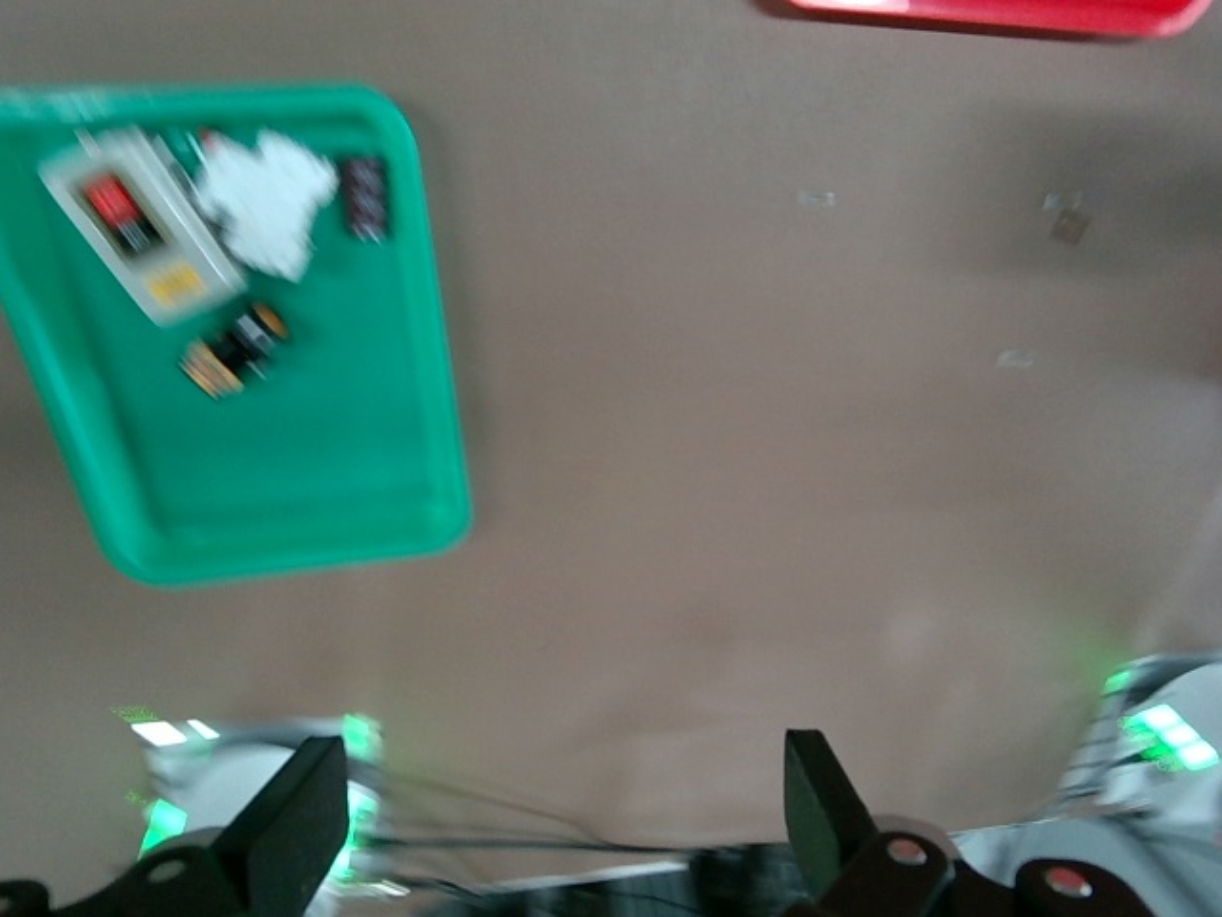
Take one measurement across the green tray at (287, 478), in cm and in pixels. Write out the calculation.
True size ≈ 33.5 cm
Edges: (196, 86), (257, 573)
Size in the image = sqrt((257 - 196)^2 + (573 - 86)^2) = 491 px
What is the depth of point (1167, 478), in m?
0.740
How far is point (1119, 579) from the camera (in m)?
0.791
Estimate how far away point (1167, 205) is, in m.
0.606
